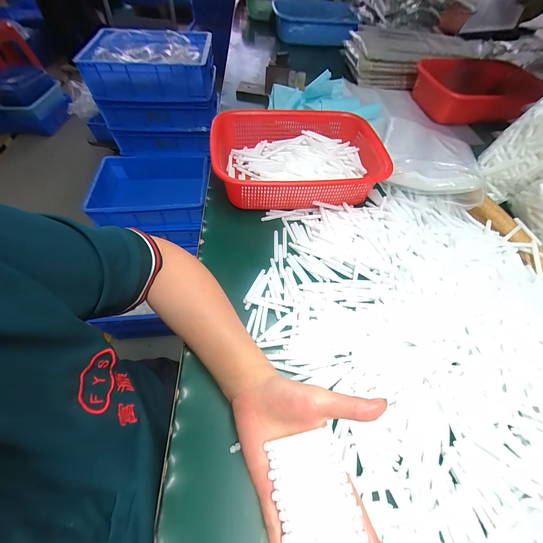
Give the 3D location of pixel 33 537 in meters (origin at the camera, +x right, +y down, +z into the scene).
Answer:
(-0.131, 0.147, 0.139)

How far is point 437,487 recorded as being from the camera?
0.783ft

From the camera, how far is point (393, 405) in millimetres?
275

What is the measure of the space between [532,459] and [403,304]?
0.19 metres

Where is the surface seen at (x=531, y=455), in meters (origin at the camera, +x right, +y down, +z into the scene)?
(0.261, 0.184, 0.254)

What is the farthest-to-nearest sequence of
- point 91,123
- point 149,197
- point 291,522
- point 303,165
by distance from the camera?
point 91,123 → point 149,197 → point 303,165 → point 291,522

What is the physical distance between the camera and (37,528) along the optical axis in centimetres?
14.3

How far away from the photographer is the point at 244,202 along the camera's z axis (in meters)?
0.41

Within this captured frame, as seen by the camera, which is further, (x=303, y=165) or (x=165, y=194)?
(x=165, y=194)

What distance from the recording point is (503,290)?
325mm

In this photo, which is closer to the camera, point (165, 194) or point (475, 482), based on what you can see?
point (475, 482)

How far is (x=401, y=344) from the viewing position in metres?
0.31

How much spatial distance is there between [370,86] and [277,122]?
0.40m

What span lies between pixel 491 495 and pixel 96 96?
4.241ft

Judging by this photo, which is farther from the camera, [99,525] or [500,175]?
[500,175]

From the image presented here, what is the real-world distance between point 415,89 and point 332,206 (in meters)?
0.53

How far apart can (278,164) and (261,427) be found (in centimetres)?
40.9

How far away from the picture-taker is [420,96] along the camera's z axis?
671 mm

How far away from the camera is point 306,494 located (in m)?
0.19

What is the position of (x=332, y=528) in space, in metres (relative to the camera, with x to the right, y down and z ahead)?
(0.043, 0.180, 0.177)

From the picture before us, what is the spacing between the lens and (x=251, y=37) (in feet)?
3.17

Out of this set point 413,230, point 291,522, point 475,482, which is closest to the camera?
point 291,522

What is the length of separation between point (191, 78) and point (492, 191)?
91.9 cm
